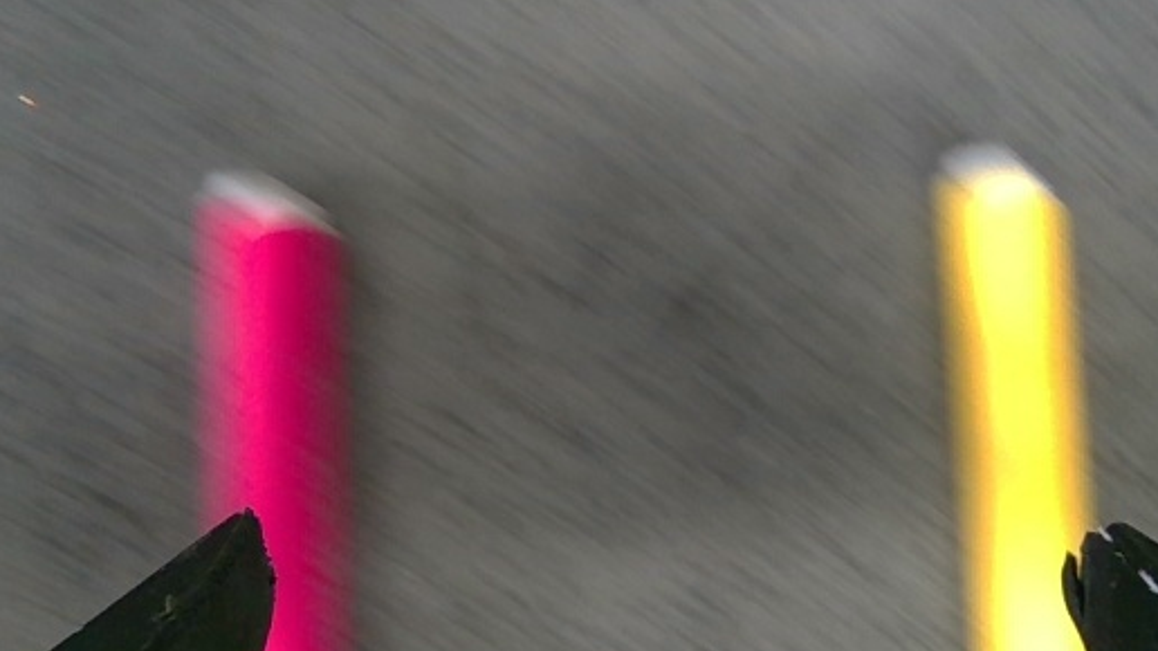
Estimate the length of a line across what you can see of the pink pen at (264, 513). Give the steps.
Actual size ≈ 2.3 cm
Endpoints: (203, 515), (351, 512)
Size in the image = √((351 - 203)² + (515 - 512)²) = 148 px
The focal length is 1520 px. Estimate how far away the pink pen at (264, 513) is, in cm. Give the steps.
Distance from the camera = focal length · actual size / size in the image = 1520 · 2.3 / 148 = 23.6 cm
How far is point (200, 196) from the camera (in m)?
0.256
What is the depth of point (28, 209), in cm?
25.5
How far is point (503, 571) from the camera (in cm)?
24.2
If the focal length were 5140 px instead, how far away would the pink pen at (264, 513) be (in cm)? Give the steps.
Distance from the camera = focal length · actual size / size in the image = 5140 · 2.3 / 148 = 79.9 cm
